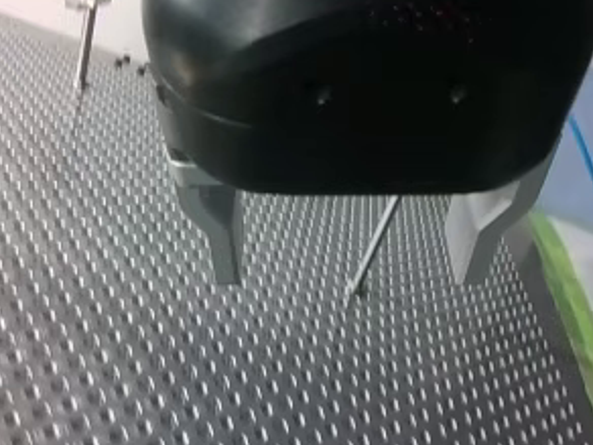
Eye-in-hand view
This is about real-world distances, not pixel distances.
(1) Can you measure point 382,368 to point 254,311?
Solution: Measured in 3D, the distance from point 382,368 to point 254,311 is 9.8 cm.
(2) From this vantage point, how far off is point 165,250?
Solution: From the look of it, point 165,250 is 46.6 cm from the camera.
(3) From where this photo was taken, how far away is point 254,311?
Solution: Looking through the camera, point 254,311 is about 43.4 cm away.
(4) Depth check: is point 94,165 in front of point 167,252 from the camera's point of view? Reply YES or NO.
Solution: NO
(5) Tell me the distance from the viewpoint to point 382,368.
Solution: Point 382,368 lies at roughly 42.4 cm from the camera.
